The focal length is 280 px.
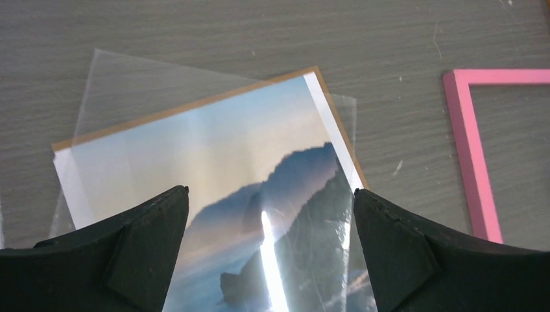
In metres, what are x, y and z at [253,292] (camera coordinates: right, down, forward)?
(-0.022, 0.140, 0.291)

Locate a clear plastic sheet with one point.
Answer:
(130, 78)

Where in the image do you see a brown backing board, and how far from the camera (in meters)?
(195,104), 0.311 meters

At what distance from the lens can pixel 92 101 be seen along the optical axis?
290 millimetres

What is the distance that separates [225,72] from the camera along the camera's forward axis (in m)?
0.325

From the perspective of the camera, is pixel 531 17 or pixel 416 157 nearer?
pixel 416 157

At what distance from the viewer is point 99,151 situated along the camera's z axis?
0.282 m

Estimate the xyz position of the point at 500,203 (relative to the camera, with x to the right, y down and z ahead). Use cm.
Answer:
(30.8, 6.2, 37.8)

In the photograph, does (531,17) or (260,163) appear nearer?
(260,163)

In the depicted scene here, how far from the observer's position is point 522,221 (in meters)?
0.380

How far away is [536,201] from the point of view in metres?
0.391

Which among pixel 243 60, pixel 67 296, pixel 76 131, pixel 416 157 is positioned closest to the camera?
pixel 67 296

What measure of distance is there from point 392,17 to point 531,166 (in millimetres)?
293

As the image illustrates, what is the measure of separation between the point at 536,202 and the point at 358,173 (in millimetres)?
275

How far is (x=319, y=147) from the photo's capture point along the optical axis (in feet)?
1.094

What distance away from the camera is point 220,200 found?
0.300 metres

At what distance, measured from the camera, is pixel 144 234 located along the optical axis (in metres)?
0.099

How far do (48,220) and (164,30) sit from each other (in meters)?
0.230
